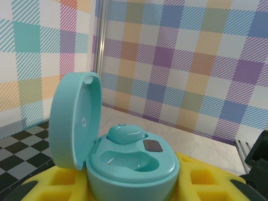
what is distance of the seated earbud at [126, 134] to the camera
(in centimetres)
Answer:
8.6
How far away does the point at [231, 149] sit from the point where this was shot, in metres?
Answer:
0.641
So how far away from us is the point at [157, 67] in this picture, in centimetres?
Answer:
79.5
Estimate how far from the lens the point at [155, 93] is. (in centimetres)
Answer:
83.1
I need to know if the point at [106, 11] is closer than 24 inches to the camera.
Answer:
No
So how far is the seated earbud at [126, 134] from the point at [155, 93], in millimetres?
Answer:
756
